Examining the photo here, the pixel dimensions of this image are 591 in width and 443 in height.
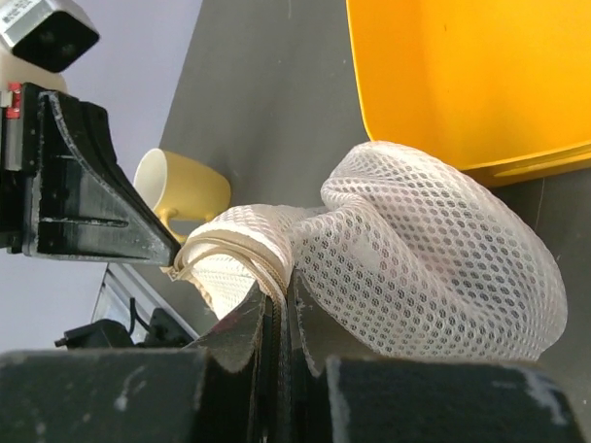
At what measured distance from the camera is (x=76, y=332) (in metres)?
0.42

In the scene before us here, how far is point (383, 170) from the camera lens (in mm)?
185

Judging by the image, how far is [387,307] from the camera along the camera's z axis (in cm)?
15.6

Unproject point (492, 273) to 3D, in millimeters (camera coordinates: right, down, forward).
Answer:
(85, 23, 164)

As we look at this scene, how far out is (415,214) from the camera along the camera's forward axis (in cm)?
17.3

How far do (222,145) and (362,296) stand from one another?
1.394 ft

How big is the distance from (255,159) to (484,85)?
273mm

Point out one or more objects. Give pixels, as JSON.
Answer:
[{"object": "mesh", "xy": [438, 270]}]

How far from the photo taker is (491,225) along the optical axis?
164 millimetres

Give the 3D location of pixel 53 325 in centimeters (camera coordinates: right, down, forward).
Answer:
(-44.4, 19.2, 68.8)

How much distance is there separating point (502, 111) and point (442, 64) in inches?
2.81

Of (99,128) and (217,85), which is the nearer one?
(99,128)

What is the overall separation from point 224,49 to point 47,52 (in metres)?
0.37

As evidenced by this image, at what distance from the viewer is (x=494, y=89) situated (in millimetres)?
300

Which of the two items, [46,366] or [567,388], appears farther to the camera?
[567,388]

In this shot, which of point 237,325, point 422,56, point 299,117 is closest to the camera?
point 237,325

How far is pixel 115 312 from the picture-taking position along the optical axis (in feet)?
2.23

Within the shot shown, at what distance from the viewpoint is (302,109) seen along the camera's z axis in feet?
1.44
